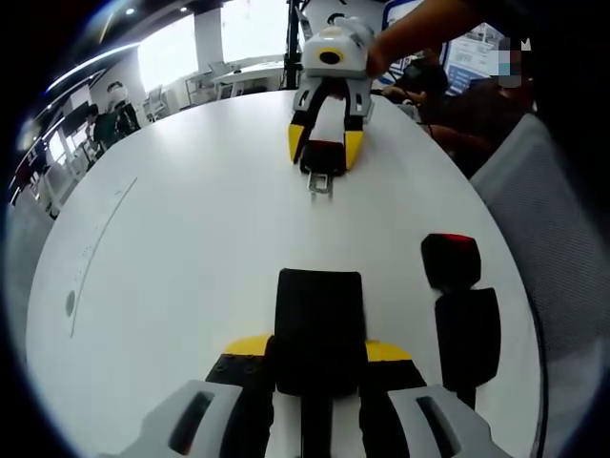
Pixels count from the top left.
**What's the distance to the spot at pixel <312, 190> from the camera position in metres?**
0.203 metres

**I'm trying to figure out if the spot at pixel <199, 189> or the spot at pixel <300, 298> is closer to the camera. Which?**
The spot at pixel <300, 298>

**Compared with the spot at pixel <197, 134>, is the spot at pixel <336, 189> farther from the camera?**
No

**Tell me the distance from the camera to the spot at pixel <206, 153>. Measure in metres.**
0.265 metres

